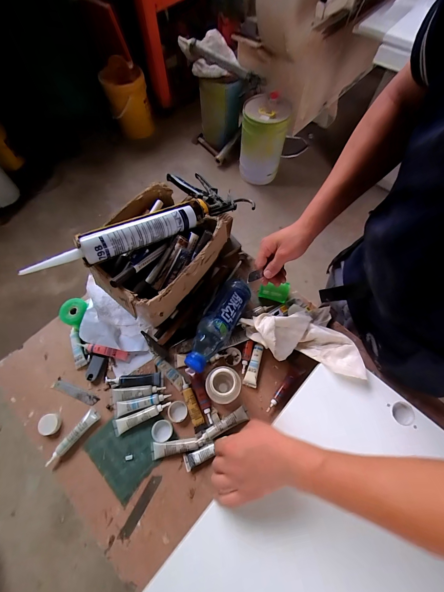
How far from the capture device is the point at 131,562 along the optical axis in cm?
38.0

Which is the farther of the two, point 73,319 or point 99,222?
point 99,222

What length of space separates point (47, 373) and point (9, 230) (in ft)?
4.978

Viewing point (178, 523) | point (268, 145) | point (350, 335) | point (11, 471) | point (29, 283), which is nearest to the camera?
point (178, 523)

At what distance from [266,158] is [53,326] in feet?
5.955

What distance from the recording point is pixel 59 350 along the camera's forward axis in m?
0.511

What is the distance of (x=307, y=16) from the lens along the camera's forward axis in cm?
155.2

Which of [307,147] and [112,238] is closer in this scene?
[112,238]

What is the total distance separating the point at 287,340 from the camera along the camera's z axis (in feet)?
1.487

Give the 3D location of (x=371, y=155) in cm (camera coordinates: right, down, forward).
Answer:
(22.2, -20.9, 36.6)

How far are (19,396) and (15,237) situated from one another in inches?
58.82

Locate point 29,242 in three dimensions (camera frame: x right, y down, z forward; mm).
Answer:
(-1270, -355, 1629)

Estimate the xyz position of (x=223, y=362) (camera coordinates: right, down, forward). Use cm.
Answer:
(0.4, 13.4, 49.9)

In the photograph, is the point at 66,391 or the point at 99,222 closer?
the point at 66,391

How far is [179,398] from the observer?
1.554 feet

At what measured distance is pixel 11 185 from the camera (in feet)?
5.127

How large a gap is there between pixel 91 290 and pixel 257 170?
5.496 feet

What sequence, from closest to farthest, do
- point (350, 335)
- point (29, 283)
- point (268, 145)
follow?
point (350, 335), point (29, 283), point (268, 145)

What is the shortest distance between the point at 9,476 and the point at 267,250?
4.451 ft

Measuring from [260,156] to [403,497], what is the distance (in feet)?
6.433

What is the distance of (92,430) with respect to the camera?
0.456m

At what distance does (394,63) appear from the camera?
1184 mm

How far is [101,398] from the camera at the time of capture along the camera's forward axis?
0.476 meters
